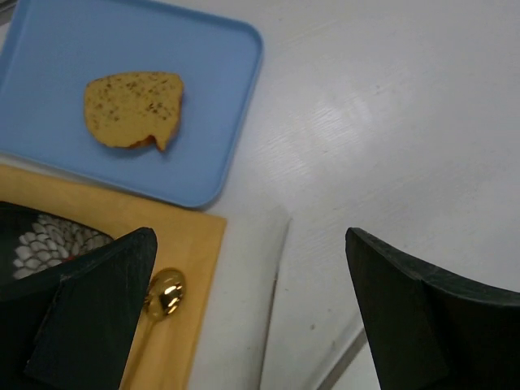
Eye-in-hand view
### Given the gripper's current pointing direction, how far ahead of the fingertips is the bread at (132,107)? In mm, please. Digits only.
210

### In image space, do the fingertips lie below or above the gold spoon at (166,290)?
above

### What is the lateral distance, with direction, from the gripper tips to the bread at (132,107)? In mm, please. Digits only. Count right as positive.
-133

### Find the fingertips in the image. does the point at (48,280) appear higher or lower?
lower

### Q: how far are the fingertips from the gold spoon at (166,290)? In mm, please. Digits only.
229

